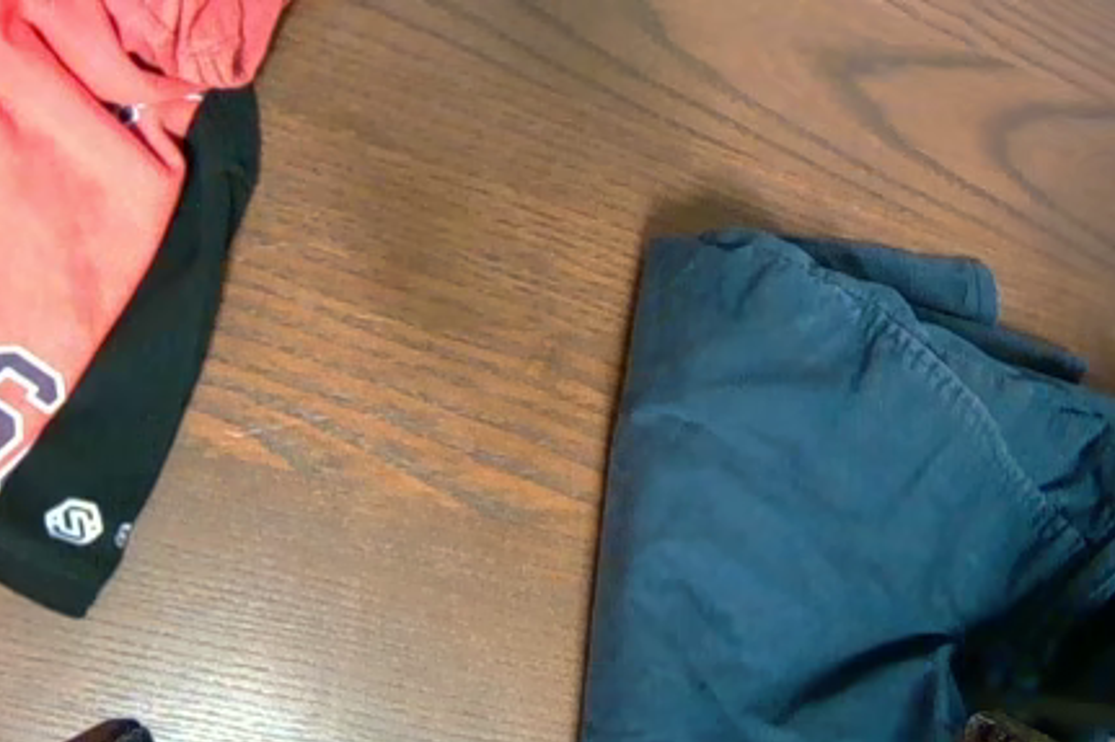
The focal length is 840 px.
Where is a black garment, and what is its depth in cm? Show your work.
Position in the image: (47, 541)
Edges: (20, 590), (258, 154)
Span in the image = √((258 − 20)² + (590 − 154)²) = 497 px
Actual span ≈ 19.1 cm
Depth = focal length × actual span / span in the image = 840 × 19.1 / 497 = 32.3 cm
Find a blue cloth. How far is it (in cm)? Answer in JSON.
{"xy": [909, 526], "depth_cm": 39.5}
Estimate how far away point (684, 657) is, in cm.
36.9
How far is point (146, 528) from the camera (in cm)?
32.6
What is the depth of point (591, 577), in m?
0.368
